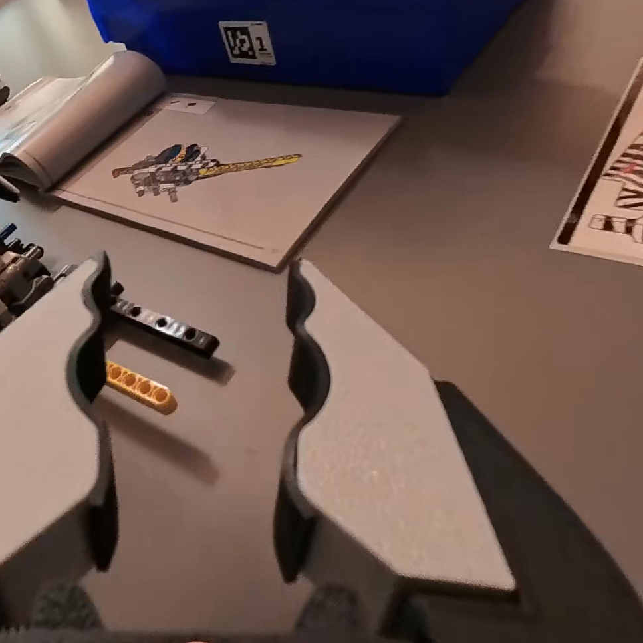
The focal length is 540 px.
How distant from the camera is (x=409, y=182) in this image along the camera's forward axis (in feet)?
0.914

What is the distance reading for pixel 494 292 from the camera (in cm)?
22.8

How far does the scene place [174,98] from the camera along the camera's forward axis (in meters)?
0.379

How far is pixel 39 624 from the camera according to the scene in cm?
5.2
